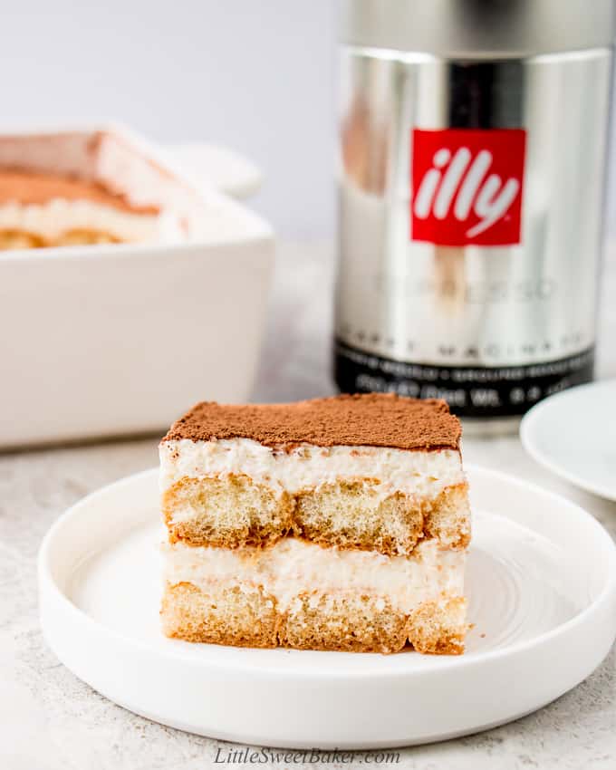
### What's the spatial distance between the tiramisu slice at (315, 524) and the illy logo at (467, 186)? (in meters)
0.17m

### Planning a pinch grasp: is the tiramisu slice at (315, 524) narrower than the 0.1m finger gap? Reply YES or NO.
YES

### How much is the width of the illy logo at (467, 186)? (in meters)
0.04m

